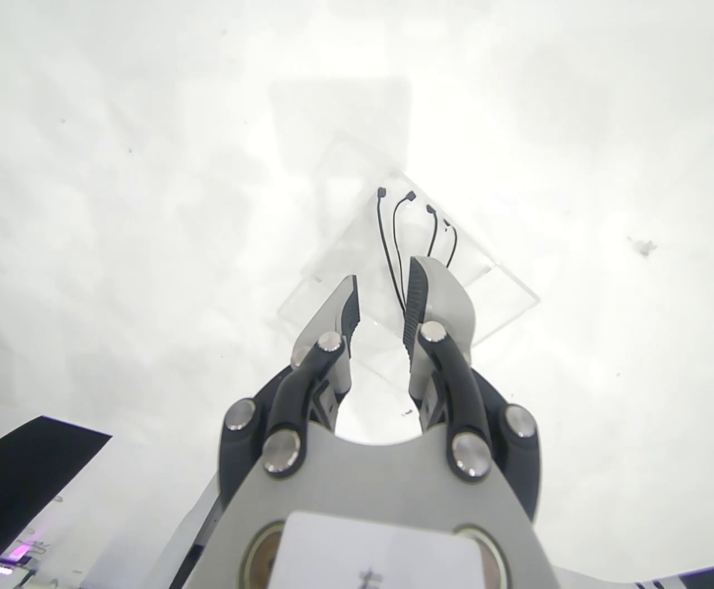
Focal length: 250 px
what depth is the small white scrap seen at (641,245) at
I need it in cm. Round it. Reply in plain English.
The distance from the camera to the small white scrap seen at (641,245) is 14 cm.
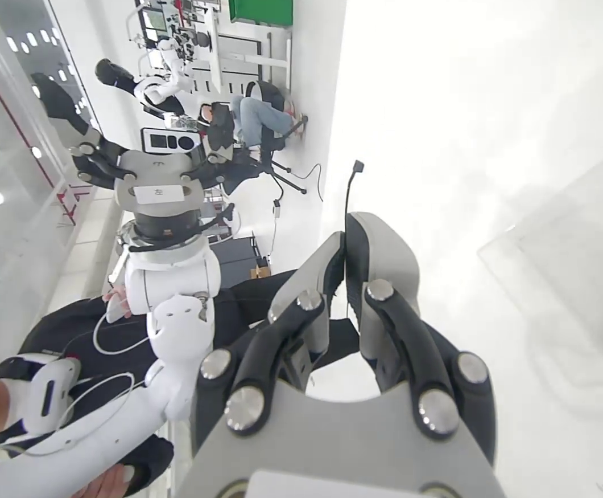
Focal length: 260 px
what depth is the spot at (597,74) at
I need it in cm. Round it. Reply in plain English.
The distance from the camera to the spot at (597,74) is 11 cm.
